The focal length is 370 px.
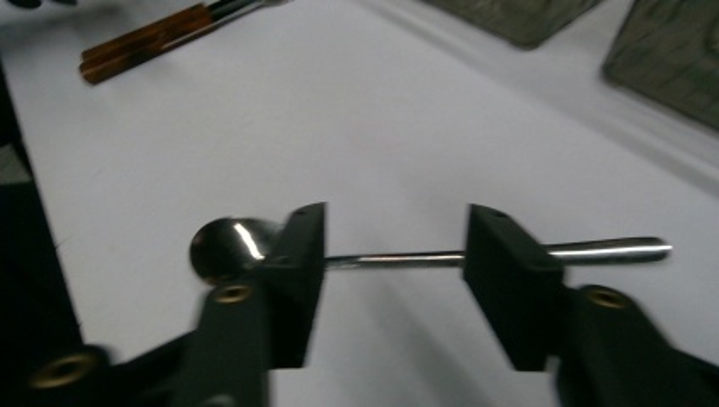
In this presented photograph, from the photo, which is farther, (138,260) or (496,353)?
(138,260)

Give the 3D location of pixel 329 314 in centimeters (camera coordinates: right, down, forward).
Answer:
(-1.1, 4.3, 14.4)

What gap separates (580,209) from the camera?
0.500ft

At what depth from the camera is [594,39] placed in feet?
0.690

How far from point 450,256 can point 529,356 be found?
0.252 ft

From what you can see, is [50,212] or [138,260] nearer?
[138,260]

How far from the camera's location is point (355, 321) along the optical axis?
0.141 meters

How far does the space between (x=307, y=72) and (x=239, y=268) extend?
14.2 centimetres

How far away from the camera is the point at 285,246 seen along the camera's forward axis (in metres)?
0.079

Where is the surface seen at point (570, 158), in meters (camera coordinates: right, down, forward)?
(0.096, -0.020, 0.167)

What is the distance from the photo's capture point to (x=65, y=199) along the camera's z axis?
202mm

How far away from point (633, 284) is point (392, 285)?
8.7 cm

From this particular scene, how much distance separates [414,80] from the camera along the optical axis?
0.213m

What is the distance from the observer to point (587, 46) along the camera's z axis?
0.208 meters

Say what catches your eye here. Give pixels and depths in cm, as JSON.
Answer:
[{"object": "spoon", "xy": [390, 258], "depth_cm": 15.3}]

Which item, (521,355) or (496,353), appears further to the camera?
(496,353)

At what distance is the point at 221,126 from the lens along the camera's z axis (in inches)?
8.52

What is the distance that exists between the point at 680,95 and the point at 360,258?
6.42 inches
